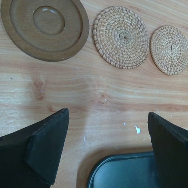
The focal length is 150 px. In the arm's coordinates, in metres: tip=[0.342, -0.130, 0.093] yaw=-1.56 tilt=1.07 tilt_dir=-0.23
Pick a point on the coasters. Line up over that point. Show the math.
Coasters: pixel (45, 27)
Spot straight below the gripper: (85, 115)
Offset right in the picture ≈ -0.064 m
Offset up in the picture ≈ 0.114 m
Picture right, in the arm's axes = (cos(yaw), sin(yaw)) = (cos(-1.56), sin(-1.56)) = (0.011, -1.000)
Picture up, in the arm's axes = (-sin(yaw), cos(yaw)) = (1.000, 0.011)
Move = offset right × picture right + offset up × picture up = -0.064 × (0.011, -1.000) + 0.114 × (1.000, 0.011) = (0.113, 0.065) m
Target = tip + move = (0.342, -0.130) + (0.113, 0.065) = (0.455, -0.065) m
Length of the move = √(0.113² + 0.065²) = 0.130 m
Lined up already (within 0.02 m)? 0.130 ≥ 0.02, so no
